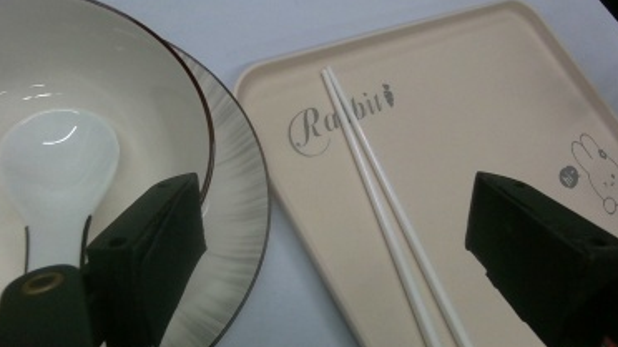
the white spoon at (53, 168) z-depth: 17.2cm
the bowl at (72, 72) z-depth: 15.8cm
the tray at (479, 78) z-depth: 32.4cm
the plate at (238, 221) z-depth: 17.7cm
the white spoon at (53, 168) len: 6.1cm
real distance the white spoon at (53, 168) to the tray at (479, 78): 33.1cm
